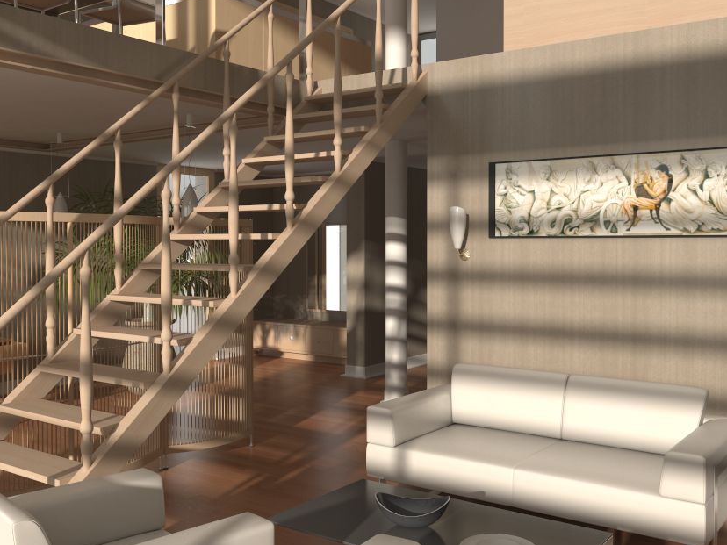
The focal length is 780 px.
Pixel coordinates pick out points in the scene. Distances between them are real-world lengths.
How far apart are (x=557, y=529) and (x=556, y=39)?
3.12 meters

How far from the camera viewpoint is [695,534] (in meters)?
3.29

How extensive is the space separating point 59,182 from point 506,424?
5.68m

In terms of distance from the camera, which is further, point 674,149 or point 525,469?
point 674,149

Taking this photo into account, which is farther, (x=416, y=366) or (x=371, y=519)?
(x=416, y=366)

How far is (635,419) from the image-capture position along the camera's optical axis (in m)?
4.04

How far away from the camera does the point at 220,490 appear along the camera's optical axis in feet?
15.4

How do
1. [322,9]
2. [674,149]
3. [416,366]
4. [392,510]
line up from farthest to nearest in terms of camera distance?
[322,9]
[416,366]
[674,149]
[392,510]

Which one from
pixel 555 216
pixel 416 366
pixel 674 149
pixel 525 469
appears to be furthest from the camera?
pixel 416 366

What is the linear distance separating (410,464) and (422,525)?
0.95 meters

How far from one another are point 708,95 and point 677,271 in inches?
38.9

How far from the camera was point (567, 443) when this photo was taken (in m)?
4.18

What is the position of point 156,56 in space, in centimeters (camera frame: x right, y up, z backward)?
(-127, 133, -478)

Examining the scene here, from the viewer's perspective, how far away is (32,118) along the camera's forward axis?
20.6 ft

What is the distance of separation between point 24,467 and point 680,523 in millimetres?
2831

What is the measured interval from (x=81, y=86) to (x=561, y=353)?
347 cm

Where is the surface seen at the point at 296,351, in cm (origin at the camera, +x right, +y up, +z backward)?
(-84, -99, -977)

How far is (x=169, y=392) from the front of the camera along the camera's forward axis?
3573 millimetres

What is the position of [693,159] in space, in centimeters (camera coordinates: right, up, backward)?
(183, 63, -427)

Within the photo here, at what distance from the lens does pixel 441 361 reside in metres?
5.30

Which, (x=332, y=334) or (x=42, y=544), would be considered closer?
(x=42, y=544)

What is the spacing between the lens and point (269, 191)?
10.6m

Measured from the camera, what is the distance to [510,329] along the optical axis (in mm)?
4984
